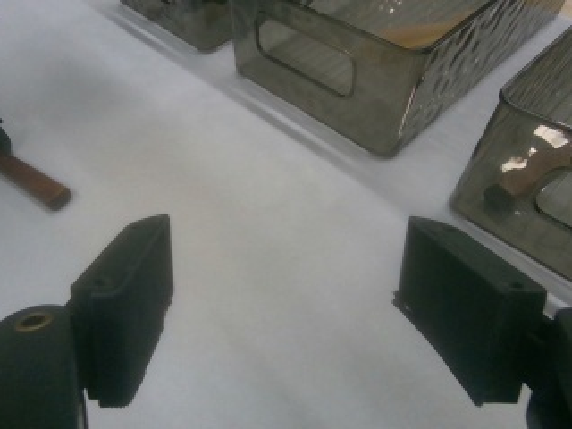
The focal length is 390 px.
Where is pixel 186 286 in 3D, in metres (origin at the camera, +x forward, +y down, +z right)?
(0.201, 0.038, -0.053)

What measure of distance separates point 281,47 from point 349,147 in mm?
80

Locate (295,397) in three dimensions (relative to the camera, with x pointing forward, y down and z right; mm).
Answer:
(171, 81, 4)

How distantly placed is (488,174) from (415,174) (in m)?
0.054

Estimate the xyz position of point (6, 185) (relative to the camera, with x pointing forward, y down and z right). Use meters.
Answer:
(0.241, -0.020, -0.186)

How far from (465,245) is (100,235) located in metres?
0.198

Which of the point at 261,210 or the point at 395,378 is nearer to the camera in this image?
the point at 395,378

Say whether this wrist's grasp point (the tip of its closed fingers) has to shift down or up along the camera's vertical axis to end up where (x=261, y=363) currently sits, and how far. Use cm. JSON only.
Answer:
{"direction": "down", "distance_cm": 6.2}

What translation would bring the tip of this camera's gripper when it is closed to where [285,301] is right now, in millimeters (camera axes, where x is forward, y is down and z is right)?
(85, 37, 0)

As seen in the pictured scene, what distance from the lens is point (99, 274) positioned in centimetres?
6.9

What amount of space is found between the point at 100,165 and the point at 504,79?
303mm

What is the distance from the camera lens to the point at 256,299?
19.8 cm

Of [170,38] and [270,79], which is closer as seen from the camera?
[270,79]

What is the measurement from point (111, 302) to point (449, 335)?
0.068m

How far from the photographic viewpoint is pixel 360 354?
0.183 meters

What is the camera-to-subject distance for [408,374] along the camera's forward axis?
178 mm

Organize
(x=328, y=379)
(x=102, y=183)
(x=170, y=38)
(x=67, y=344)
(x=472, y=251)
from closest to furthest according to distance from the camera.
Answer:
(x=67, y=344), (x=472, y=251), (x=328, y=379), (x=102, y=183), (x=170, y=38)

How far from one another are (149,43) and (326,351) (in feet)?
0.999

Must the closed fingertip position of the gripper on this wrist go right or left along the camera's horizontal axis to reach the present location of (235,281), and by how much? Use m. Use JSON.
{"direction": "left", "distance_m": 0.026}

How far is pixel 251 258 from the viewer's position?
212mm

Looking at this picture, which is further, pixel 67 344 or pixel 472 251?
pixel 472 251

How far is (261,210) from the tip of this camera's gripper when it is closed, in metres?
0.120

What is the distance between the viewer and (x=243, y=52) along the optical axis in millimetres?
289

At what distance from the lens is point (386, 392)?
6.84 inches

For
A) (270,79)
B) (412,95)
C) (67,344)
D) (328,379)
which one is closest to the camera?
(67,344)

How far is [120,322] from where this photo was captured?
2.56 inches

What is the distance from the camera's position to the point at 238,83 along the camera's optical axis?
1.003ft
